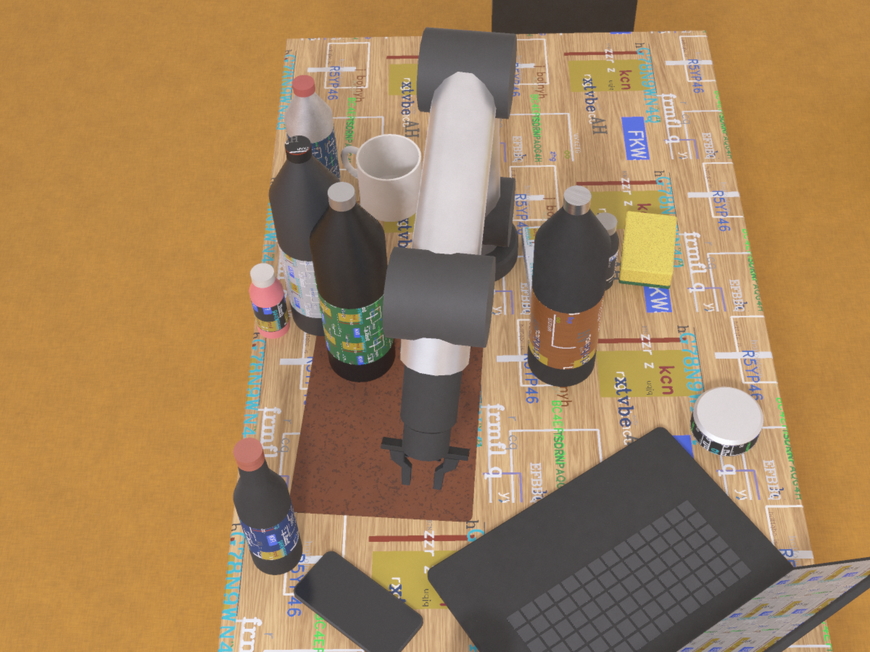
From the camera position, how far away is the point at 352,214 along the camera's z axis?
135.0 cm

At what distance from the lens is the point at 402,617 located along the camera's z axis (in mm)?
1359

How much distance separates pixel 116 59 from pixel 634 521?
6.707 ft

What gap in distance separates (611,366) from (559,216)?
29.3cm

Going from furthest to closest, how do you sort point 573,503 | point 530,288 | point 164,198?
point 164,198
point 530,288
point 573,503

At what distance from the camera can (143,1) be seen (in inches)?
121.72

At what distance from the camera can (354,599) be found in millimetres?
1373

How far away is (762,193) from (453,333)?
5.412ft

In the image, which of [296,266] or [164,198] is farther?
[164,198]

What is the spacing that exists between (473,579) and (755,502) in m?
0.353

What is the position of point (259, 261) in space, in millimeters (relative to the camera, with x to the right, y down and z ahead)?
(-373, -137, 2562)

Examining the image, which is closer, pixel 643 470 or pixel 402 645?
pixel 402 645

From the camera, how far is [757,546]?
1396 mm

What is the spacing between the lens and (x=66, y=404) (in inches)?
92.76

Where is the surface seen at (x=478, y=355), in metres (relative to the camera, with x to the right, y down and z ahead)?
(0.057, 0.038, 1.581)

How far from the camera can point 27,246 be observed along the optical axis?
8.542ft

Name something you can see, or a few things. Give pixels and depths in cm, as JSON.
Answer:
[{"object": "bottle", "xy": [351, 287], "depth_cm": 140.3}, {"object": "sponge", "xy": [648, 250], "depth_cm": 163.9}]

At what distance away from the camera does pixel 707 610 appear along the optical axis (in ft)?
4.432
